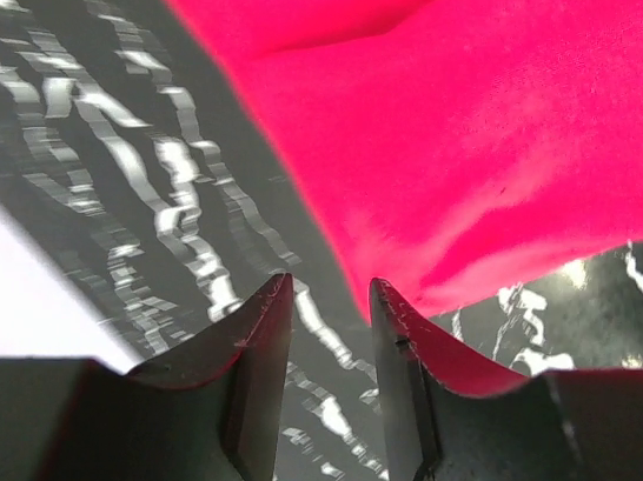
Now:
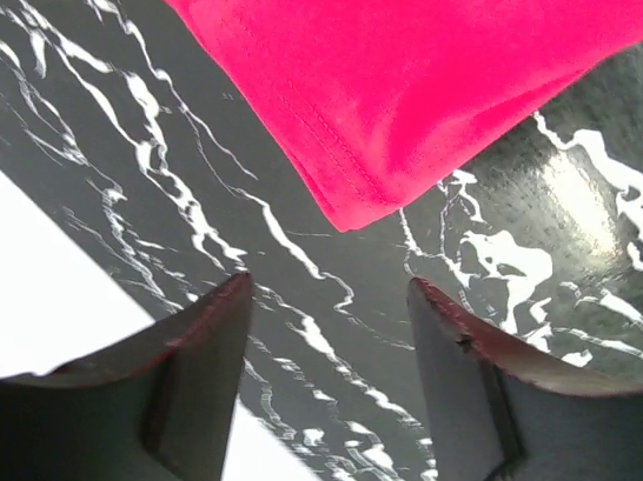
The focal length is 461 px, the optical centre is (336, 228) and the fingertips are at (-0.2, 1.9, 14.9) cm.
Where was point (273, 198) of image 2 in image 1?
[316, 284]
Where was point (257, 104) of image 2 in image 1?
[308, 188]
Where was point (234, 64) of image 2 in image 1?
[291, 139]
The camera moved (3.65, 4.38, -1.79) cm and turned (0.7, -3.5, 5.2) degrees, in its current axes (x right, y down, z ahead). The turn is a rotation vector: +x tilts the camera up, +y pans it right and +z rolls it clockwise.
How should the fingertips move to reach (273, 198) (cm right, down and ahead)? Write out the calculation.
Match in image 1: (316, 284)
Lens distortion: small
Corrected for the turn = (316, 284) rotated by (-0.7, 3.5, -5.2) degrees = (350, 290)
Shift in y = 290 - 198 = 92 px
Pixels from centre = 290 - 228 = 62 px
Depth = (focal length * move down - pixels from centre * move ahead) / shift = (461 * 4.38 - 62 * (-1.79)) / 92 = (2019.18 - (-110.98)) / 92 = 2130.16 / 92 = 23.2 cm
Right of the camera = (x - centre x) * depth / focal length = (273 - 336) * 23.2 / 461 = -3.2 cm
Down from the camera = (y - centre y) * depth / focal length = (198 - 228) * 23.2 / 461 = -1.5 cm
Offset = (right, down, depth) - fingertips = (-3.2, -1.5, 23.2) - (-0.2, 1.9, 14.9) = (-3.0, -3.4, 8.3) cm
Between the fingers? no
